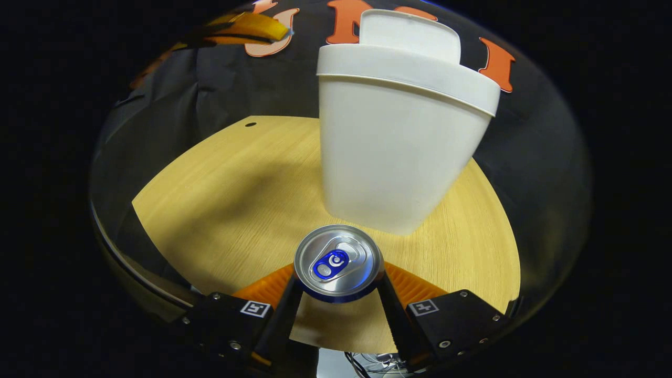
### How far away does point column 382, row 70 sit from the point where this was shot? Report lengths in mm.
Looking through the camera, point column 382, row 70 is about 101 mm away.

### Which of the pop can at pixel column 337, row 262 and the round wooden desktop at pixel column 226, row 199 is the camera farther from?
Of the pop can at pixel column 337, row 262 and the round wooden desktop at pixel column 226, row 199, the one with the larger depth is the round wooden desktop.

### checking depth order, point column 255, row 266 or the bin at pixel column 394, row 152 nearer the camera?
Looking at point column 255, row 266 and the bin at pixel column 394, row 152, what sits nearer the lens is the bin at pixel column 394, row 152.

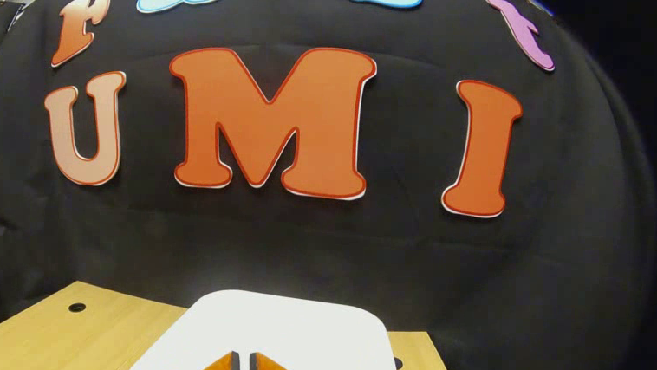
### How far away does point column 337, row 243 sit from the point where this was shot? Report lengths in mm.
Looking through the camera, point column 337, row 243 is about 511 mm away.

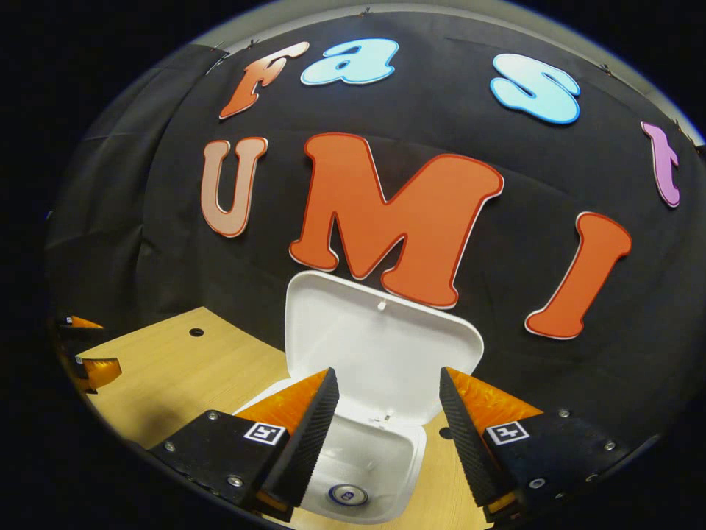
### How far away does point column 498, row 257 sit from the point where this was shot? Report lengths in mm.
Looking through the camera, point column 498, row 257 is about 327 mm away.

